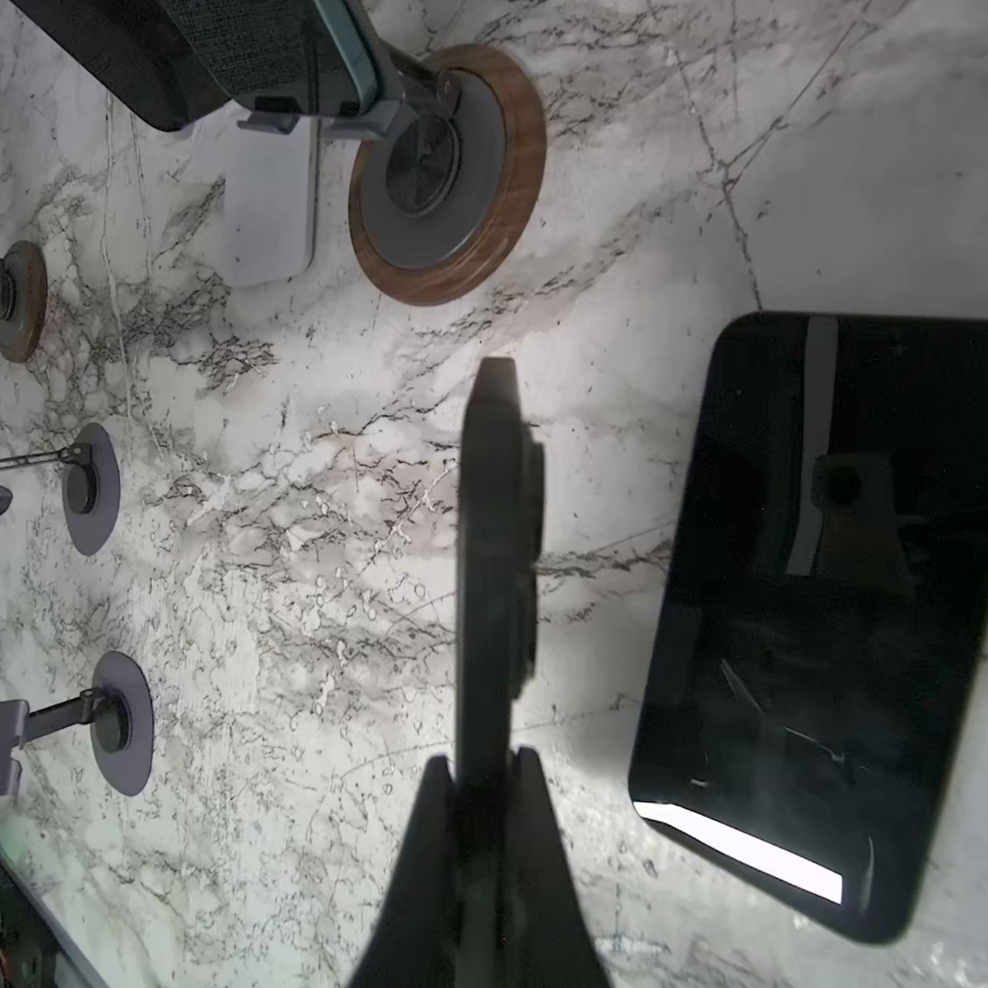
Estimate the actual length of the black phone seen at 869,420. 0.146 m
